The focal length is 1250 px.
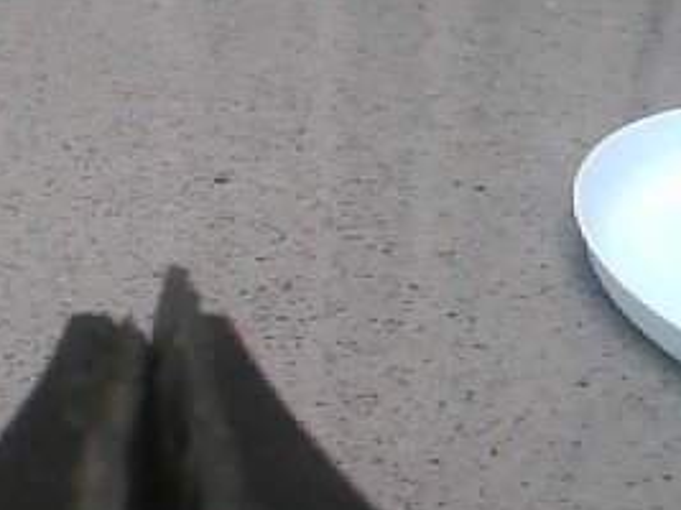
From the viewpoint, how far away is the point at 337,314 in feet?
1.36

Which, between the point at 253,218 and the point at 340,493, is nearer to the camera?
the point at 340,493

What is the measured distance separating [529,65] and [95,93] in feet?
0.64

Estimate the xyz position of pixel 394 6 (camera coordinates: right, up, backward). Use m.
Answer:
(0.028, 0.125, -0.634)

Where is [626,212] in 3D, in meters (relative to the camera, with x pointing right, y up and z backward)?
(0.099, 0.016, -0.463)

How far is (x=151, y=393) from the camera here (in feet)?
0.39

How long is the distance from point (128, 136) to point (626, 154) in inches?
7.57

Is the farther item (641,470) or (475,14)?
(475,14)

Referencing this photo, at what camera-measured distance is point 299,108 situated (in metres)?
0.53

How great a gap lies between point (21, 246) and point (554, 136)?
0.727ft

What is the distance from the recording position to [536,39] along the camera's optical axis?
0.60 meters

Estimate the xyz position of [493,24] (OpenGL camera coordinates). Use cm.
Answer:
(7.4, 11.2, -61.6)

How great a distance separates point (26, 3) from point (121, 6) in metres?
0.05

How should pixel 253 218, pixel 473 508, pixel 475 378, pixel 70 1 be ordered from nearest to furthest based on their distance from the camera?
pixel 473 508 → pixel 475 378 → pixel 253 218 → pixel 70 1

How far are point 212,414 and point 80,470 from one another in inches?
0.57

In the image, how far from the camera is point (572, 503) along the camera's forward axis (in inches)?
13.92

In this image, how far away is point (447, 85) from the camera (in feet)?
1.83

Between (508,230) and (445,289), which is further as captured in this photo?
(508,230)

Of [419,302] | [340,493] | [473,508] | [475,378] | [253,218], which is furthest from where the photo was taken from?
[253,218]

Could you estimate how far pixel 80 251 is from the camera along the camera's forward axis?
43.7cm

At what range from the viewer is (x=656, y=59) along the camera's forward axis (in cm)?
58.9

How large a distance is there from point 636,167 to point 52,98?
241mm

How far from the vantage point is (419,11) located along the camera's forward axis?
62.8 cm
